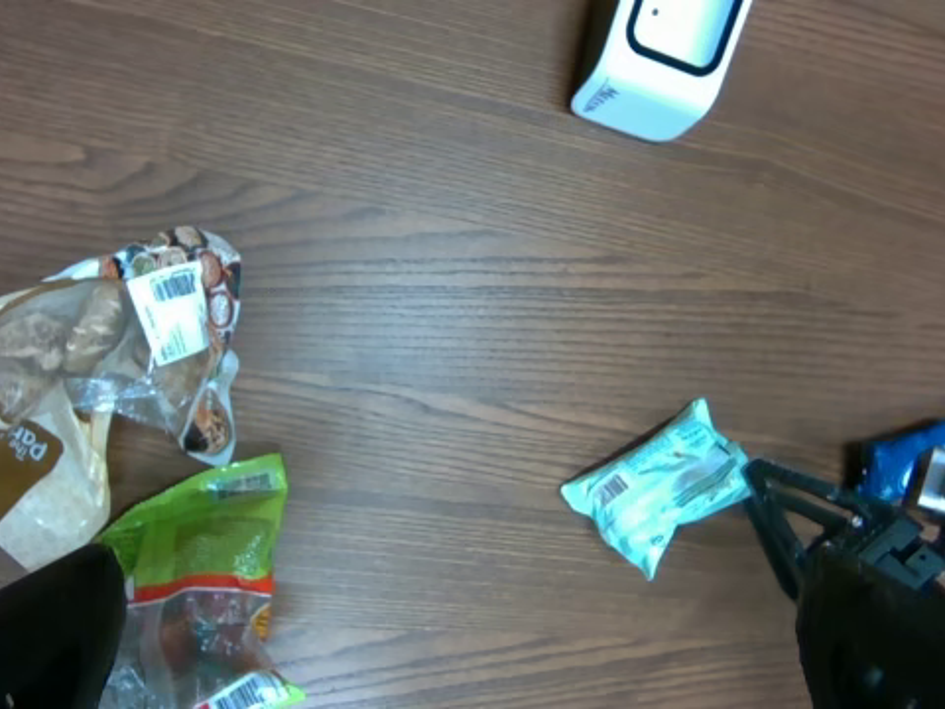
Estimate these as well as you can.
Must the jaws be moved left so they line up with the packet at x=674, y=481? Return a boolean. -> false
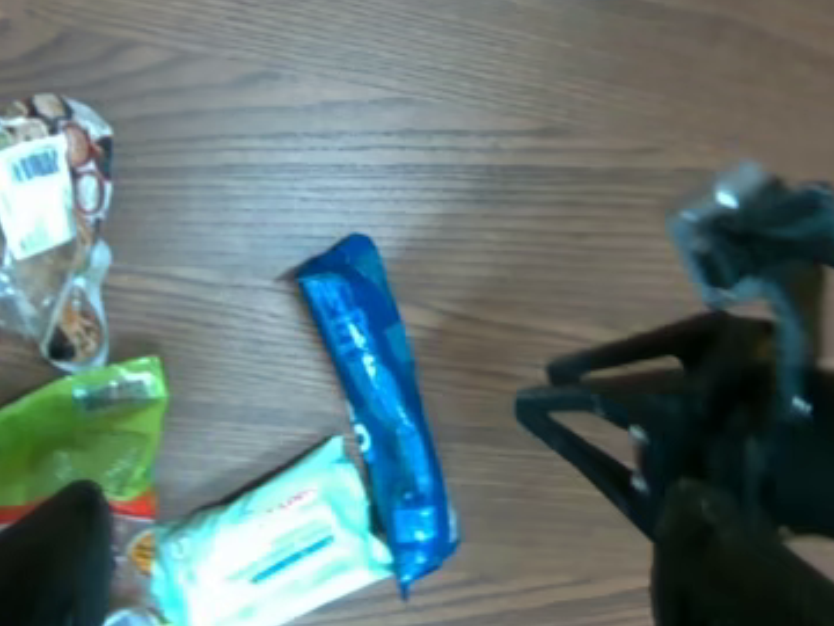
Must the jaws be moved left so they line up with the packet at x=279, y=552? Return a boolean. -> true
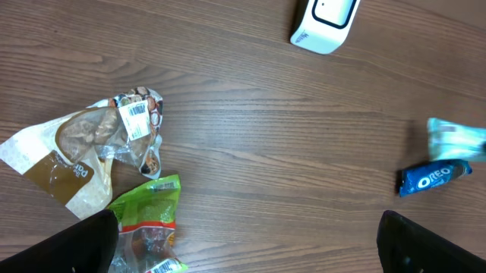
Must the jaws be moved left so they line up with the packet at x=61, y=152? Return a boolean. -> true
